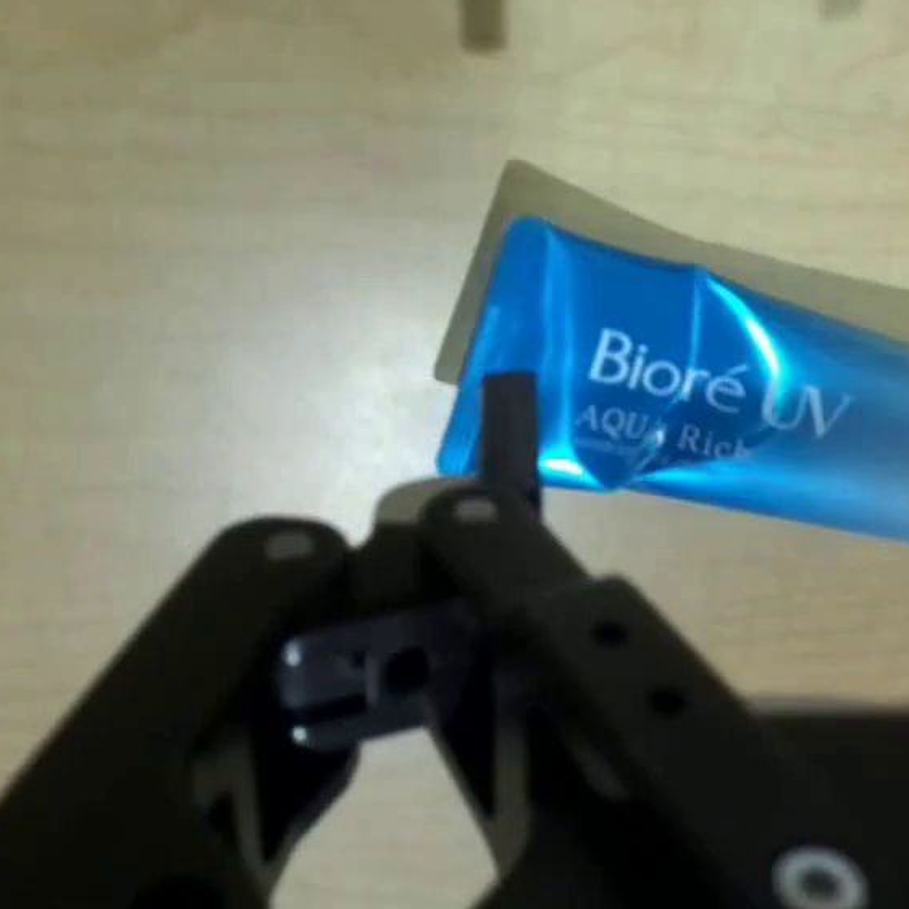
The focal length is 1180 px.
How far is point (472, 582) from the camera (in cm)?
11.1
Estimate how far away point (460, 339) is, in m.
0.242
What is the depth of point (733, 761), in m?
0.080
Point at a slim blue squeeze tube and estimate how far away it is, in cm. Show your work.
Location: (730, 402)
Edges: (695, 500), (727, 282)
Size in pixels = √((727 − 695)² + (500 − 282)²) = 220 px
Real size ≈ 4.5 cm
Distance = focal length × real size / size in pixels = 1180 × 4.5 / 220 = 24.1 cm
